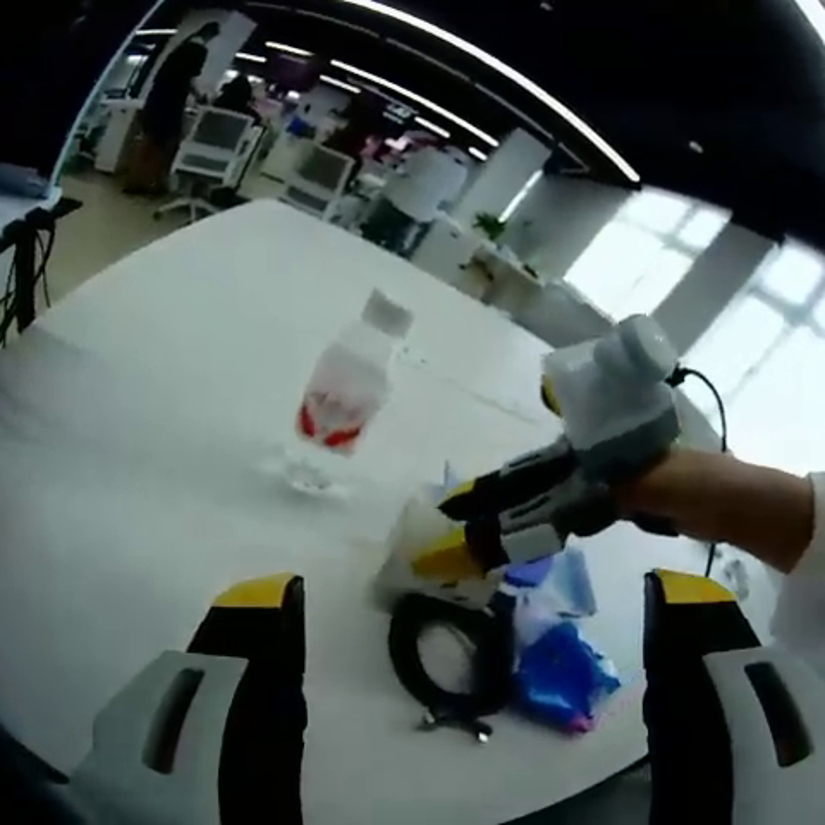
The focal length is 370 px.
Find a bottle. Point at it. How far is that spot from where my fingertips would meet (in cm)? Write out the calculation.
Where the fingertips would meet: at (454, 563), depth ≈ 12.4 cm
Bottle: at (348, 387), depth ≈ 22.2 cm
Forward = object depth - fingertip depth = 22.2 - 12.4 = 9.8 cm
Right of the fingertips ≈ -6.9 cm
Down from the fingertips ≈ -7.3 cm
Straight-line distance = √(forward² + right² + down²) = √(9.8² + (-6.9)² + (-7.3)²) = 14.0 cm
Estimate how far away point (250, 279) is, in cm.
45.1
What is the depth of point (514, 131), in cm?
414.6
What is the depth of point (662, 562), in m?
0.575
